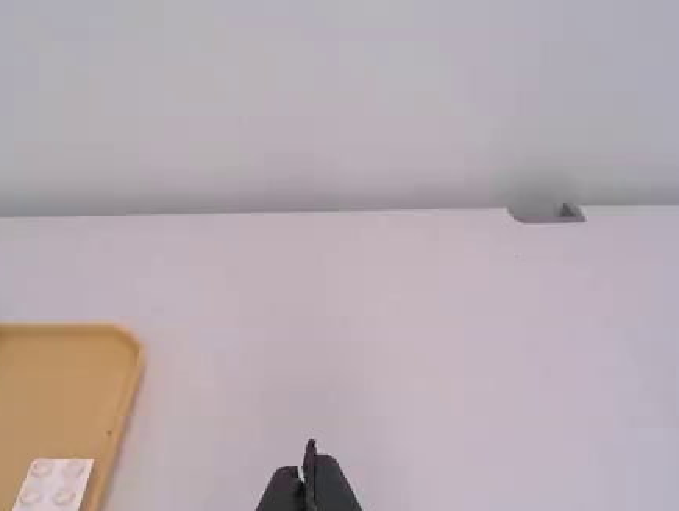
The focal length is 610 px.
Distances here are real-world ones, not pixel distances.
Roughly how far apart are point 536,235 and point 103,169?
1.301ft

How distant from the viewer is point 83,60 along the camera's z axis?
1.662ft

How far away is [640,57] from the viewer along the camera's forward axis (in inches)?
21.77

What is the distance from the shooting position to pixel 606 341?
1.393 feet

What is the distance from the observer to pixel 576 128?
583 millimetres

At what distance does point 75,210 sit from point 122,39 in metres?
0.17

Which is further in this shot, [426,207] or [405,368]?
[426,207]

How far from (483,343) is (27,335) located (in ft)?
1.01

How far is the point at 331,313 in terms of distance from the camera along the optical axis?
437mm

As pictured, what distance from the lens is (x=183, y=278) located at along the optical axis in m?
0.47

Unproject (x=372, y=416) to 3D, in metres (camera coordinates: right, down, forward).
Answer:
(0.019, 0.094, 0.355)

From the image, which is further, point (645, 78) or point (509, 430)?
point (645, 78)

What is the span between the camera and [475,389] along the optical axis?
1.242 feet

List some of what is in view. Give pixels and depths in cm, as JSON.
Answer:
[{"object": "tan tray", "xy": [46, 397], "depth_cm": 34.9}]

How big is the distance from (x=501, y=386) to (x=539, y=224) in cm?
22.7

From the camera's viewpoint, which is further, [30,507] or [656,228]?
[656,228]

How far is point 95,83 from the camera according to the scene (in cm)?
51.7

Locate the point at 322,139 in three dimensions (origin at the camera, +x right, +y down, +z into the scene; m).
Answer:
(-0.016, -0.106, 0.565)
